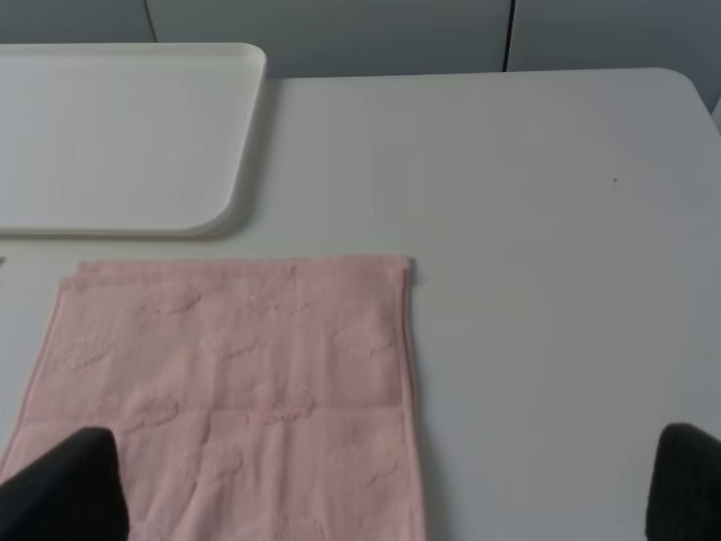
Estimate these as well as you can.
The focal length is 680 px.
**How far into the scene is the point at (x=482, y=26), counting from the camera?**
That's 715 mm.

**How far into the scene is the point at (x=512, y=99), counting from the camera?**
That's 620 mm.

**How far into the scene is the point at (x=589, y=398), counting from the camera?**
That's 418 mm.

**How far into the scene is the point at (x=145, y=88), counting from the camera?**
That's 653 mm.

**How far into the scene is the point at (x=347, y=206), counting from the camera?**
That's 538 mm.

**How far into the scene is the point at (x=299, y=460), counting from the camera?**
That's 394 mm.

